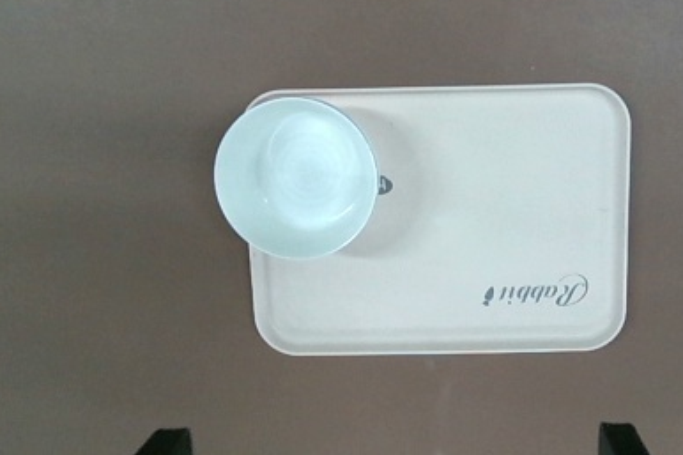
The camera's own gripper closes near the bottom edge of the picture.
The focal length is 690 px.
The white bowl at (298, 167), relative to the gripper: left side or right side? left
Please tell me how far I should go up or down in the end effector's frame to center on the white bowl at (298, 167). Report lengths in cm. 3.9 up
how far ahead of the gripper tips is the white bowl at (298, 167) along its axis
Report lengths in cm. 37.5
